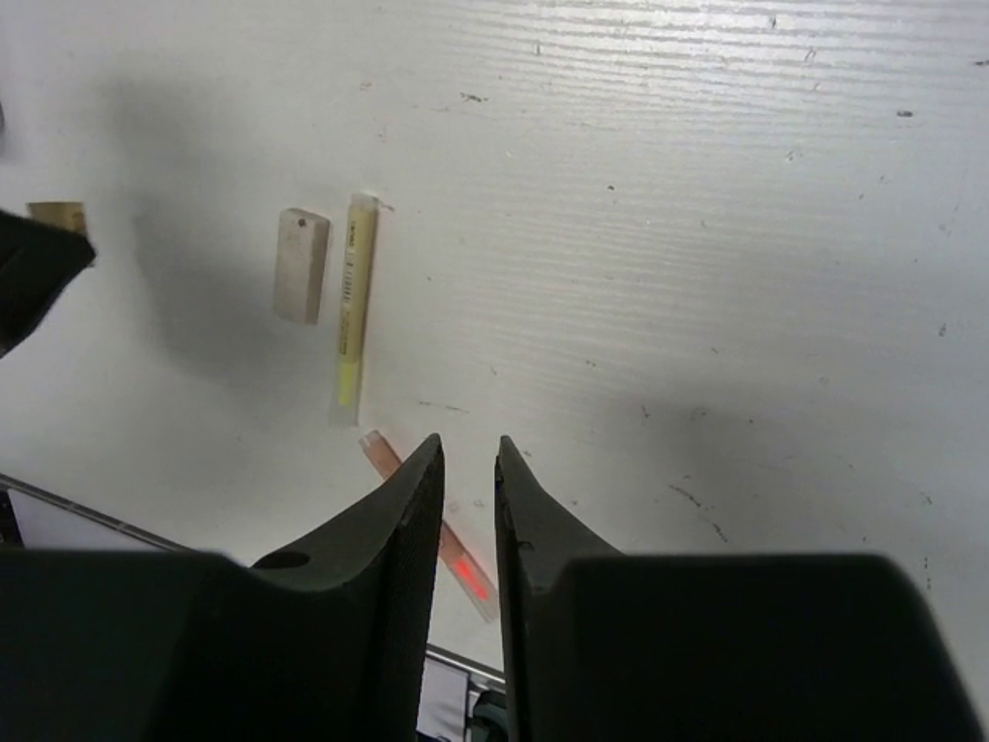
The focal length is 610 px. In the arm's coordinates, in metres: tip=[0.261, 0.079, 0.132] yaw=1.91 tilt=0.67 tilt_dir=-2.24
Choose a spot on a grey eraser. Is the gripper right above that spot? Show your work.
Grey eraser: at (300, 265)
Spot straight below the gripper: (592, 332)
Error right in the picture ≈ -0.141 m
Error up in the picture ≈ 0.020 m
Picture right, in the arm's axes = (cos(yaw), sin(yaw)) = (cos(1.91), sin(1.91)) = (-0.333, 0.943)
Picture up, in the arm's axes = (-sin(yaw), cos(yaw)) = (-0.943, -0.333)
Move = error right * picture right + error up * picture up = -0.141 * (-0.333, 0.943) + 0.020 * (-0.943, -0.333) = (0.028, -0.140) m
Target = tip + move = (0.261, 0.079) + (0.028, -0.140) = (0.289, -0.061) m
Length of the move = sqrt(0.028^2 + (-0.140)^2) = 0.143 m
Lined up (within 0.02 m)? 0.143 >= 0.02, so no
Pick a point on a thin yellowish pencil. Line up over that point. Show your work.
Thin yellowish pencil: at (356, 317)
Spot straight below the gripper: (592, 332)
Error right in the picture ≈ -0.114 m
Error up in the picture ≈ -0.003 m
Picture right, in the arm's axes = (cos(yaw), sin(yaw)) = (cos(1.91), sin(1.91)) = (-0.333, 0.943)
Picture up, in the arm's axes = (-sin(yaw), cos(yaw)) = (-0.943, -0.333)
Move = error right * picture right + error up * picture up = -0.114 * (-0.333, 0.943) + (-0.003) * (-0.943, -0.333) = (0.041, -0.107) m
Target = tip + move = (0.261, 0.079) + (0.041, -0.107) = (0.302, -0.028) m
Length of the move = sqrt(0.041^2 + (-0.107)^2) = 0.115 m
Already lined up (within 0.02 m)? 0.115 >= 0.02, so no
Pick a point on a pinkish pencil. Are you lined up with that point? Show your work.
Pinkish pencil: at (380, 453)
Spot straight below the gripper: (592, 332)
Error right in the picture ≈ -0.106 m
Error up in the picture ≈ -0.076 m
Picture right, in the arm's axes = (cos(yaw), sin(yaw)) = (cos(1.91), sin(1.91)) = (-0.333, 0.943)
Picture up, in the arm's axes = (-sin(yaw), cos(yaw)) = (-0.943, -0.333)
Move = error right * picture right + error up * picture up = -0.106 * (-0.333, 0.943) + (-0.076) * (-0.943, -0.333) = (0.107, -0.075) m
Target = tip + move = (0.261, 0.079) + (0.107, -0.075) = (0.368, 0.004) m
Length of the move = sqrt(0.107^2 + (-0.075)^2) = 0.131 m
Lined up (within 0.02 m)? 0.131 >= 0.02, so no
